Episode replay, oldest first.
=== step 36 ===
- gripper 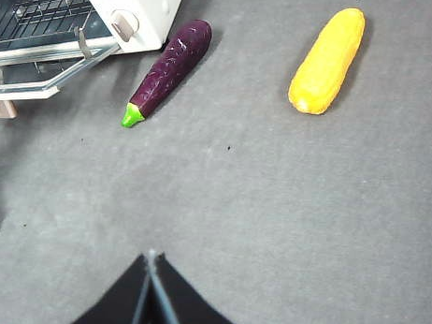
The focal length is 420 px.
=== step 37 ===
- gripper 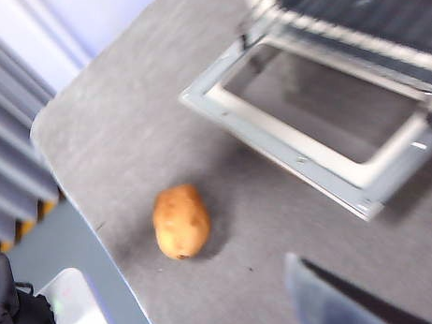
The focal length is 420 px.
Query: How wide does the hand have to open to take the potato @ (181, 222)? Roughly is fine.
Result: Roughly 0.06 m.
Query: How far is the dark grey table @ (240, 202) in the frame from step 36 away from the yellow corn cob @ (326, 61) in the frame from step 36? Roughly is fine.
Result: Roughly 0.16 m.
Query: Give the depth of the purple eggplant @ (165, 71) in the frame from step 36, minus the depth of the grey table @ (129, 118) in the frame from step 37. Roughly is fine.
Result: -0.15 m.
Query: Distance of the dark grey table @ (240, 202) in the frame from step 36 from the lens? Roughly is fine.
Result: Roughly 0.42 m.
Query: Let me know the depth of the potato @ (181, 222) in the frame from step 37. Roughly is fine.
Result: Roughly 0.46 m.
